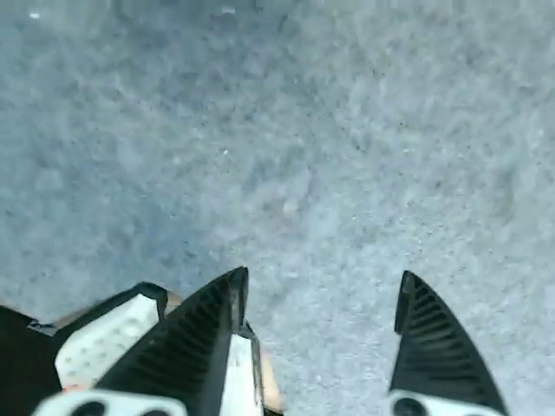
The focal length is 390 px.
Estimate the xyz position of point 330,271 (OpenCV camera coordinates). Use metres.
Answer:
(0.022, 0.033, 0.201)

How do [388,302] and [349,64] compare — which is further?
[388,302]

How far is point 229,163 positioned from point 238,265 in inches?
2.10

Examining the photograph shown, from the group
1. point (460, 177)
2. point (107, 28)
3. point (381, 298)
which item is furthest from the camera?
point (381, 298)

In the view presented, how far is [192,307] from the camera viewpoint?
10.4cm

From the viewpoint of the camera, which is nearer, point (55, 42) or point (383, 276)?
point (55, 42)

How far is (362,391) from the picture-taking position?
0.228 meters

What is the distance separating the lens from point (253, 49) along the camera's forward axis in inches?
6.47

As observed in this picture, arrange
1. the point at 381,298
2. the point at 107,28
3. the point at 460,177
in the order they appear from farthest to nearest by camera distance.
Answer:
1. the point at 381,298
2. the point at 460,177
3. the point at 107,28

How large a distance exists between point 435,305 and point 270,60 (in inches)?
4.61

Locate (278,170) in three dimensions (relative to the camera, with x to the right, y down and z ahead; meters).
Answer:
(-0.004, -0.018, 0.182)

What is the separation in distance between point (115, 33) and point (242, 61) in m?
0.053

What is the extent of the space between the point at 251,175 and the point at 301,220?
0.033 m

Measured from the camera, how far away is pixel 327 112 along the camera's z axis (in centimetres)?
17.3

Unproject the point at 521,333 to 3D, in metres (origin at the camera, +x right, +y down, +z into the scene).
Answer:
(0.129, 0.069, 0.217)

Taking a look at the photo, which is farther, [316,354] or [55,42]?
[316,354]

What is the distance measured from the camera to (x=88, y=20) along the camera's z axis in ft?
0.523

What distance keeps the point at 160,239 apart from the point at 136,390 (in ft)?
0.394

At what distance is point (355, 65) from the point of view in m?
0.167

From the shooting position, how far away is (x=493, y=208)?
0.190 m

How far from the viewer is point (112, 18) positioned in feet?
0.523

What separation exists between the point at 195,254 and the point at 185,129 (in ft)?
0.203

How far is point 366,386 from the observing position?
8.91 inches
